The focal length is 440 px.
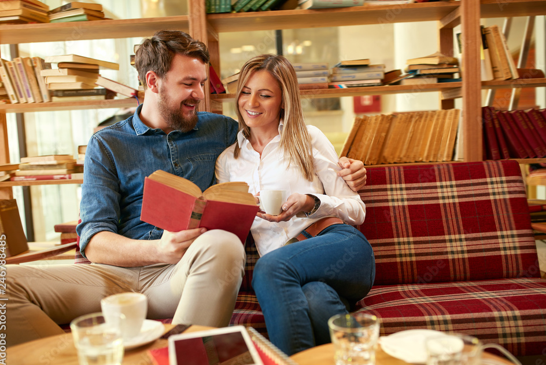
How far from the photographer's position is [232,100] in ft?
7.72

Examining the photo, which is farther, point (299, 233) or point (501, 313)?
point (299, 233)

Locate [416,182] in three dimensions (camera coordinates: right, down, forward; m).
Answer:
(0.61, 0.00, 1.84)

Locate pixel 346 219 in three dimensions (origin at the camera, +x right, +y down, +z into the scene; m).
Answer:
(0.27, 0.14, 1.63)

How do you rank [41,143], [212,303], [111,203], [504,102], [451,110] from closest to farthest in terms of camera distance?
1. [212,303]
2. [111,203]
3. [451,110]
4. [41,143]
5. [504,102]

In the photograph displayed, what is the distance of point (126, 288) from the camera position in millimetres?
1499

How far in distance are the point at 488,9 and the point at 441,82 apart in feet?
1.52

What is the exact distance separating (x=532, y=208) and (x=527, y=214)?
2.01 feet

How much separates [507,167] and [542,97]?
3173 millimetres

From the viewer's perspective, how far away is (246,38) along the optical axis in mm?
4227

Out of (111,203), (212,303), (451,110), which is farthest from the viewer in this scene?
(451,110)

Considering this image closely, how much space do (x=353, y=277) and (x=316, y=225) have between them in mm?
290

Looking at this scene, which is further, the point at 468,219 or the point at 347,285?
the point at 468,219

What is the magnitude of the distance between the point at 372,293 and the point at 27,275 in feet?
3.76

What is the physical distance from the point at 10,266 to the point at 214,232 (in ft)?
2.04

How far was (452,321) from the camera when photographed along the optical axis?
134cm

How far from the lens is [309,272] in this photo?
133 centimetres

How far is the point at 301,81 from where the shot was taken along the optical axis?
226 centimetres

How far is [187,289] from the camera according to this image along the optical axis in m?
1.25

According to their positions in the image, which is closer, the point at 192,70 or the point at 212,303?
the point at 212,303

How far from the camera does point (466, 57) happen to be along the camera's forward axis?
2185mm

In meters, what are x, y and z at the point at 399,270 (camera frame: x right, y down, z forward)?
(0.50, 0.35, 1.74)

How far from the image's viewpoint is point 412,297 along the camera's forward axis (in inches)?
59.2
